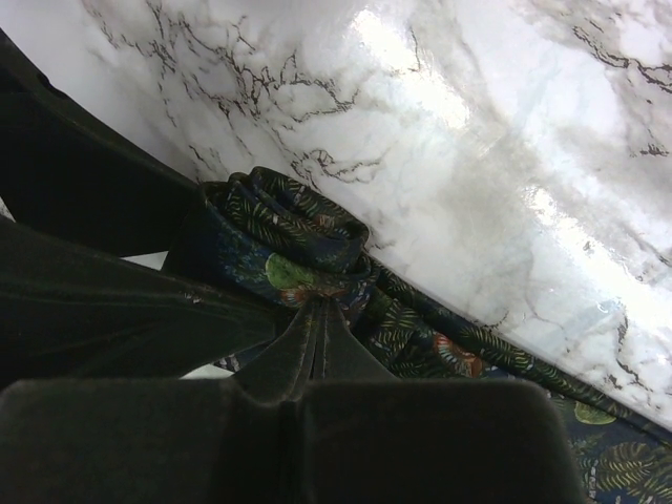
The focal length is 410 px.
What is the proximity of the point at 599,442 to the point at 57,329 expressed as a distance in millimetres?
182

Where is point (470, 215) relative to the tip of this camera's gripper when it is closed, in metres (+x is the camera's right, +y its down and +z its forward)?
(0.056, -0.034, 0.005)

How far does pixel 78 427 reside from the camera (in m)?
0.032

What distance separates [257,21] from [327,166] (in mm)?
61

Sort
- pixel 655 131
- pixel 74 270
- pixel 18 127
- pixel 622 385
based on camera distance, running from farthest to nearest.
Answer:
1. pixel 622 385
2. pixel 655 131
3. pixel 18 127
4. pixel 74 270

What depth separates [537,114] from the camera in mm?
142

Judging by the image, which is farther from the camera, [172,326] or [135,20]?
[135,20]

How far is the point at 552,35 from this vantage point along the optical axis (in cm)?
13.5

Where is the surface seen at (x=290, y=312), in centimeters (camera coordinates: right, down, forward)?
(-1.7, 2.0, 14.3)

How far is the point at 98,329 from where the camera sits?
0.104m

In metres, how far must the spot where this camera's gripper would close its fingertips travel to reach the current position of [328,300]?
0.009

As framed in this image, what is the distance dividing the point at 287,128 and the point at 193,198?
4.7cm

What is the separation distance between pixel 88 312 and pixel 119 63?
0.125 metres

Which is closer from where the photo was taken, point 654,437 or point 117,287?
point 117,287

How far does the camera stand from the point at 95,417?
3.2 centimetres

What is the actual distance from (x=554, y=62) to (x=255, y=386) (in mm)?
139

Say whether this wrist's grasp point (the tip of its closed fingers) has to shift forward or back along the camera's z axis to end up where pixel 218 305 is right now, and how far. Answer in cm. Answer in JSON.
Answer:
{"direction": "back", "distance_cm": 2.7}

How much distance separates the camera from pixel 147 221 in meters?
0.146

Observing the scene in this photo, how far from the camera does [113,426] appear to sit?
0.032 metres

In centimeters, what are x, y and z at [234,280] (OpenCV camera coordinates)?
(-3.5, 0.9, 13.7)

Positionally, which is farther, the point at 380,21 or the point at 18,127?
the point at 380,21

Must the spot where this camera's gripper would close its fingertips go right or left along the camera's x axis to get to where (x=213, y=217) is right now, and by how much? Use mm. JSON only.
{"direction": "left", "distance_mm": 36}

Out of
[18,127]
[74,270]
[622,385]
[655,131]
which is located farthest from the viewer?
[622,385]

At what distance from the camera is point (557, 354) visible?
15.8 cm

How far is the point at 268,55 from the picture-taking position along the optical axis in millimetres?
159

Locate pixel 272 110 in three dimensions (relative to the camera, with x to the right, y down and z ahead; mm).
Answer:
(-26, -57, 163)

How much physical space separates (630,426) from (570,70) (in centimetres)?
13.2
